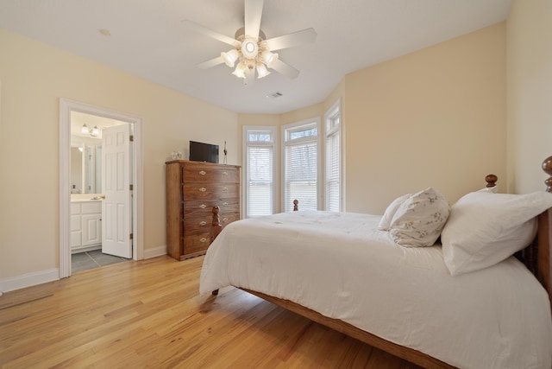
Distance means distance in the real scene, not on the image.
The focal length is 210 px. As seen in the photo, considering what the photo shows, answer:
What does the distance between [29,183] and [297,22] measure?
10.9 ft

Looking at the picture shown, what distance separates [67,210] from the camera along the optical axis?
2.48 meters

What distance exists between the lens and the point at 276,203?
4605 mm

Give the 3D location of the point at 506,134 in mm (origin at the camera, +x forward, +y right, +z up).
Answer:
(2021, 2267, 492)

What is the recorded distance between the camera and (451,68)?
2.25 meters

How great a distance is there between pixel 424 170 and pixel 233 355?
2.62m

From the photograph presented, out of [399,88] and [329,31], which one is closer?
[329,31]

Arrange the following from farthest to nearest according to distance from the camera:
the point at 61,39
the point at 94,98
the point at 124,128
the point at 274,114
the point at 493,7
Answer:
the point at 274,114 → the point at 124,128 → the point at 94,98 → the point at 61,39 → the point at 493,7

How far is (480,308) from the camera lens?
86 cm

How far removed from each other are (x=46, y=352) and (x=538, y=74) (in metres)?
3.76

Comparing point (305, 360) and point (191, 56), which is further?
point (191, 56)

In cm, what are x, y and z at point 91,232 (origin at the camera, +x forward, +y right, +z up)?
(365, -326, -84)

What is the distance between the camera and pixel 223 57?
6.17 feet

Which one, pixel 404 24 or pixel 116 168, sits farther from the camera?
pixel 116 168

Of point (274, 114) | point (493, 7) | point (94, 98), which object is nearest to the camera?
point (493, 7)

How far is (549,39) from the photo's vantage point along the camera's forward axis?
1265 millimetres

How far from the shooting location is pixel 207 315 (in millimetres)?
1711

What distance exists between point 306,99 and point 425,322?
3700 mm

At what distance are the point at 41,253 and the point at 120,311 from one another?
1.44m

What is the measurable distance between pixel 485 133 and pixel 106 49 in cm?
429

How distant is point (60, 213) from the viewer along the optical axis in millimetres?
2424

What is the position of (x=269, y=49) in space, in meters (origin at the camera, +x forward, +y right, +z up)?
(1.89, -0.06, 1.23)

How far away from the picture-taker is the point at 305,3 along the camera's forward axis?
1.80m
